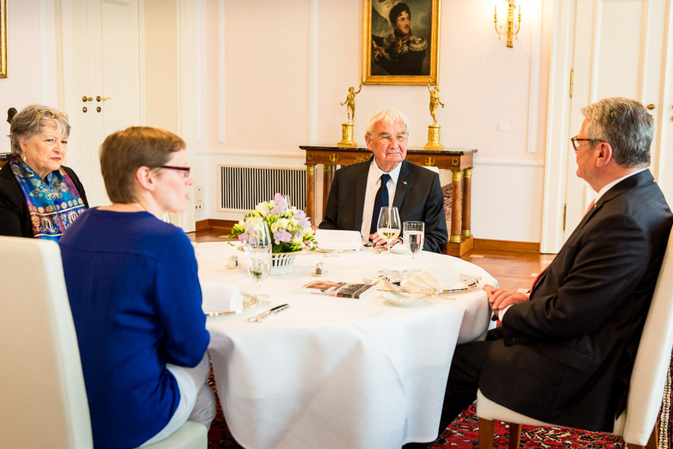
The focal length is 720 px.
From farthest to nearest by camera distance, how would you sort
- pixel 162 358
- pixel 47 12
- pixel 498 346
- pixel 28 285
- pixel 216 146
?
1. pixel 216 146
2. pixel 47 12
3. pixel 498 346
4. pixel 162 358
5. pixel 28 285

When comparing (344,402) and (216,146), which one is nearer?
(344,402)

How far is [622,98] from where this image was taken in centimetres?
219

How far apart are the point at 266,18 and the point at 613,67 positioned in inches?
139

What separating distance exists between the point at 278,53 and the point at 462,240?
282 centimetres

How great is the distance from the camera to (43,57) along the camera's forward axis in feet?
20.3

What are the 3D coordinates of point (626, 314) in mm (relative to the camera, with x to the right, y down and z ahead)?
(814, 252, 2017)

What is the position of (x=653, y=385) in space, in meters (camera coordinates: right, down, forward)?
(0.86, 0.44, 1.96)

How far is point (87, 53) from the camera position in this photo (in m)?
6.79

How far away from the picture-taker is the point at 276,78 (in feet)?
25.3

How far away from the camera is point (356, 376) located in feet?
6.26

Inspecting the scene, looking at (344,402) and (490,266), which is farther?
(490,266)

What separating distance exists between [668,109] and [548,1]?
143 centimetres

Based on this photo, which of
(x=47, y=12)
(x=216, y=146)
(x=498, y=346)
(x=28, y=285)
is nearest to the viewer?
(x=28, y=285)

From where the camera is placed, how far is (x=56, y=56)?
6371 millimetres

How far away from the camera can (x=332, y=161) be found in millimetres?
7105

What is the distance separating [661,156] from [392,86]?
2578 mm

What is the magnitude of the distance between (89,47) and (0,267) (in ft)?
18.9

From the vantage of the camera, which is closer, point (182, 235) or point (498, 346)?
point (182, 235)

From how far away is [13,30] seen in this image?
592cm

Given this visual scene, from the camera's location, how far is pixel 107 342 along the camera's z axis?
5.47 ft

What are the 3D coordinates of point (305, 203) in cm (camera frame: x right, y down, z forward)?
(-34, -23, 772)

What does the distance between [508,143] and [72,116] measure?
4.08 metres
